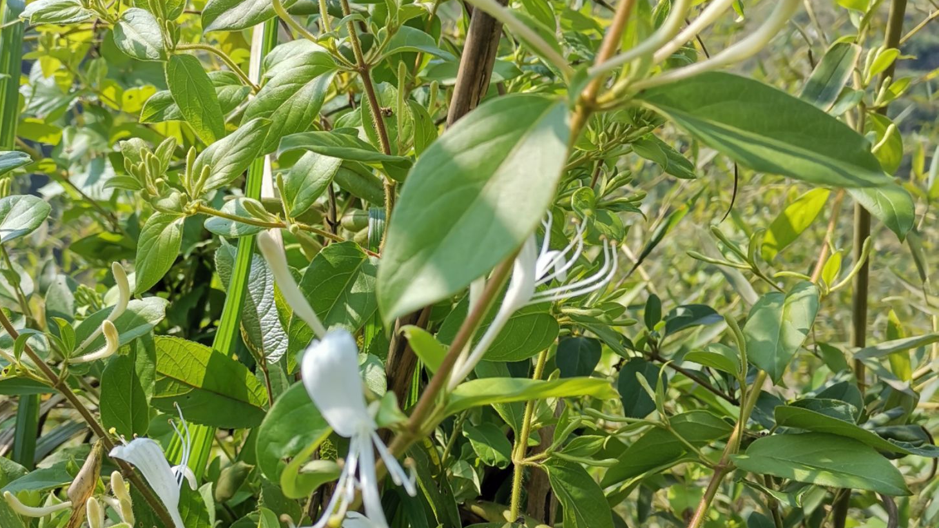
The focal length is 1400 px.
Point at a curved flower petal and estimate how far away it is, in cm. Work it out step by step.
Location: (336, 381)
Opposite edges: (323, 335), (351, 436)
Span in the image = √((351 − 323)² + (436 − 335)²) = 105 px
Physical span ≈ 1.6 cm
Depth = focal length × physical span ÷ span in the image = 1400 × 1.6 ÷ 105 = 21.3 cm
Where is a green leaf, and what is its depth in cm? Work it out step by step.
Location: (769, 129)
Opposite edges: (644, 90), (887, 180)
Span in the image = √((887 − 644)² + (180 − 90)²) = 259 px
Physical span ≈ 4.0 cm
Depth = focal length × physical span ÷ span in the image = 1400 × 4.0 ÷ 259 = 21.6 cm
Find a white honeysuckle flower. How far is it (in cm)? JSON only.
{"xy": [338, 402], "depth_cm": 21.5}
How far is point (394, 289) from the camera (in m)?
0.20
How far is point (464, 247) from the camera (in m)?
0.20
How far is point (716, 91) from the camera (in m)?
0.22
